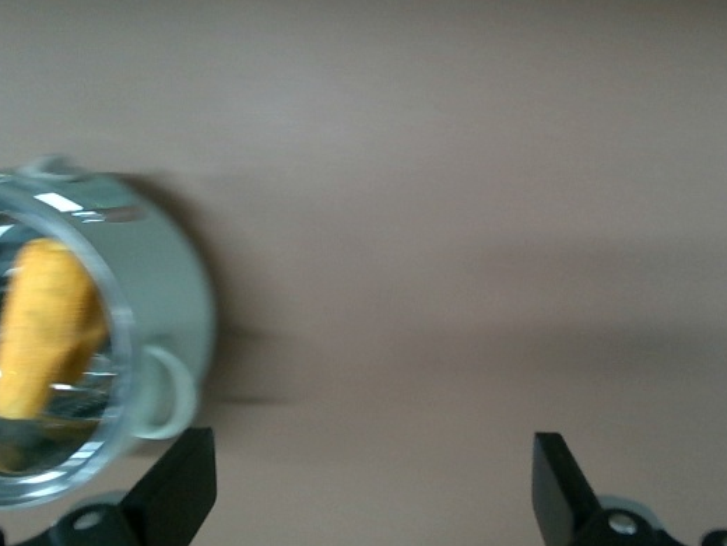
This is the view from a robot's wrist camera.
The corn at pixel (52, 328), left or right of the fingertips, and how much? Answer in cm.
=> Left 26.9 centimeters
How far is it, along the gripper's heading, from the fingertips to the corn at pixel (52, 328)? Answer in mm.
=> 254 millimeters
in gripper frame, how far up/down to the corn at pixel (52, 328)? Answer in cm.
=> Down 3.3 centimeters
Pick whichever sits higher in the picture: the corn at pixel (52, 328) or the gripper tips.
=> The corn at pixel (52, 328)
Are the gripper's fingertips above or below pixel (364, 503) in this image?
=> Above
